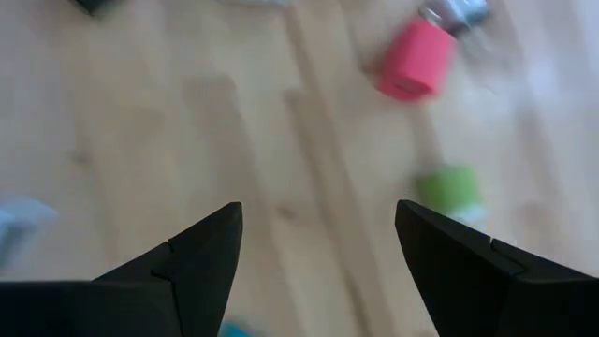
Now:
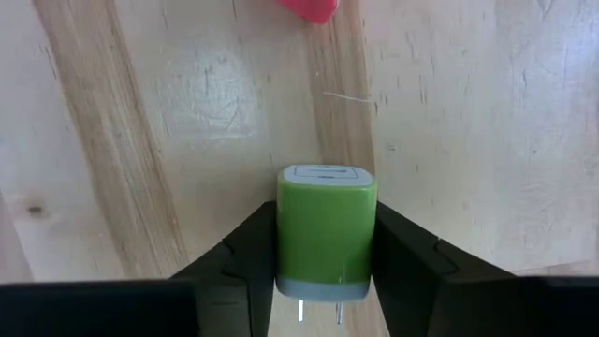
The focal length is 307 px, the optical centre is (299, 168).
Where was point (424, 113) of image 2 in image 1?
[455, 139]
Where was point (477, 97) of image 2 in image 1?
[475, 129]
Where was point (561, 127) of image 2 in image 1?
[513, 138]
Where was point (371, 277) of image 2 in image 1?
on the gripper
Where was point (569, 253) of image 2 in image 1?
[537, 203]
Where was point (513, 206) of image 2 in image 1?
[505, 181]
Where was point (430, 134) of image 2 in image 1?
[459, 149]
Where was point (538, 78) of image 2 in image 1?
[497, 117]
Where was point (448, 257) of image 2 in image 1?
on the gripper
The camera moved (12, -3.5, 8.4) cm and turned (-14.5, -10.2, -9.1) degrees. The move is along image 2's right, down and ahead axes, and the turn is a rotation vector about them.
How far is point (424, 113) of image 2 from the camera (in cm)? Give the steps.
Same point in image 1: (455, 139)
Lens distortion: small
Without the rotation = (455, 139) rotated by (14.5, 10.2, 9.1) degrees = (552, 83)
Parallax in x = 552 - 424 = 128 px
Pixels from centre = 552 - 299 = 253 px
Depth = (focal length * move right - pixels from centre * move ahead) / parallax = (307 * 12 - 253 * 8.4) / 128 = (3684 - 2125.2) / 128 = 1558.8 / 128 = 12.2 cm
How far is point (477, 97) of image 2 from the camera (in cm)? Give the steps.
Same point in image 1: (475, 129)
Lens distortion: small
Without the rotation = (475, 129) rotated by (14.5, 10.2, 9.1) degrees = (583, 74)
Parallax in x = 583 - 477 = 106 px
Pixels from centre = 583 - 299 = 284 px
Depth = (focal length * move right - pixels from centre * move ahead) / parallax = (307 * 12 - 284 * 8.4) / 106 = (3684 - 2385.6) / 106 = 1298.4 / 106 = 12.2 cm
